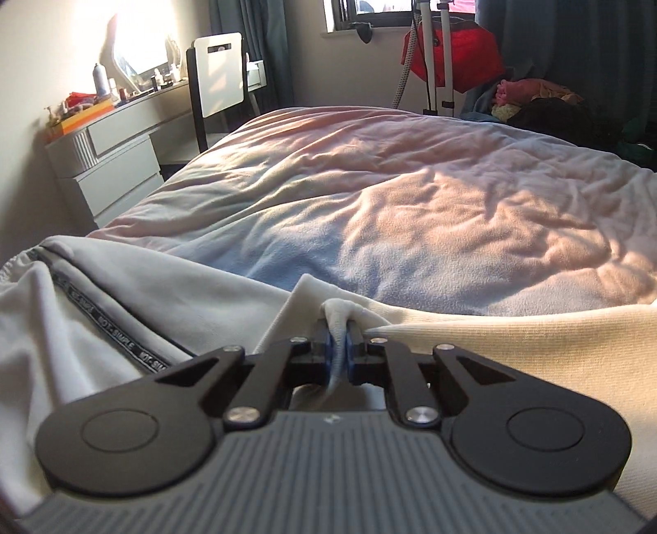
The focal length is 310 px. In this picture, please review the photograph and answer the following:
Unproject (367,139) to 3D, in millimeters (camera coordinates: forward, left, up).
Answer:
(414, -48, 165)

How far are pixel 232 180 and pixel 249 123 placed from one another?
264 mm

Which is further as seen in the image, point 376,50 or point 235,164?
point 376,50

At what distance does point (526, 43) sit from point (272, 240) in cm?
143.4

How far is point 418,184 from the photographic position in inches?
13.05

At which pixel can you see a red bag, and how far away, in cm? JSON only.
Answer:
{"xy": [456, 54], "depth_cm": 89.4}

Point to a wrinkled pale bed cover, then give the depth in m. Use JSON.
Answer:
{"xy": [411, 206], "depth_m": 0.302}

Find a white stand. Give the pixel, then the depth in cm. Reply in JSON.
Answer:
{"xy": [429, 63], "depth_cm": 81.1}

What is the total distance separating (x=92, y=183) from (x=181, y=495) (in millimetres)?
1174

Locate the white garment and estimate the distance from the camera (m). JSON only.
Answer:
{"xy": [127, 326], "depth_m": 0.175}

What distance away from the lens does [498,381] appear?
0.069m

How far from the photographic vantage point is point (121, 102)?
0.895m

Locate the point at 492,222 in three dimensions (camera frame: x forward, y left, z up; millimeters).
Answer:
(265, -153, 31)

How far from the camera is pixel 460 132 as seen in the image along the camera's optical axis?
0.421m

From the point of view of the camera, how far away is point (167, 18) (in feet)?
3.594

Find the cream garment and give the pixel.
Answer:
(513, 341)

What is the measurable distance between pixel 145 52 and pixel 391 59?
4.258ft

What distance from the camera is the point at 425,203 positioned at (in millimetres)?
302

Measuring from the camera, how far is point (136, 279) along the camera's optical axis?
0.679 feet

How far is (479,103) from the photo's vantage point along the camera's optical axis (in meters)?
1.090

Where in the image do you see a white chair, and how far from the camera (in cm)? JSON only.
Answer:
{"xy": [220, 78], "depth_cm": 109.6}

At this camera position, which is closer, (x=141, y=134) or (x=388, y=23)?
(x=141, y=134)

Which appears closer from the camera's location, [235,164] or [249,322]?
[249,322]
